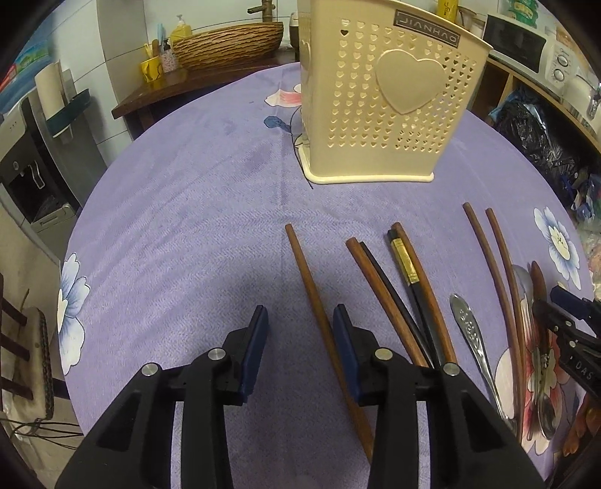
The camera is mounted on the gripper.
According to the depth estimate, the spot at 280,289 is 13.6 cm from the camera.
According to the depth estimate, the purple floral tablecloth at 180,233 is 15.7 cm from the camera.
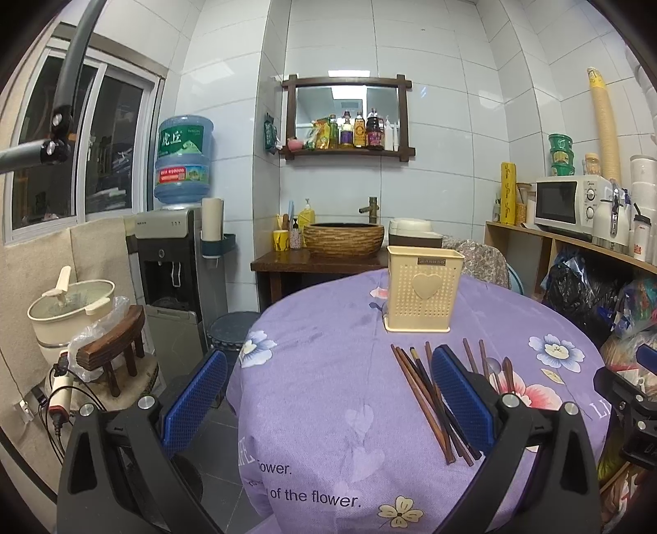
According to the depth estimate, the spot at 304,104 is 127.2 cm from the camera.
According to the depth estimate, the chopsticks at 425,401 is 28.2 cm from the camera.
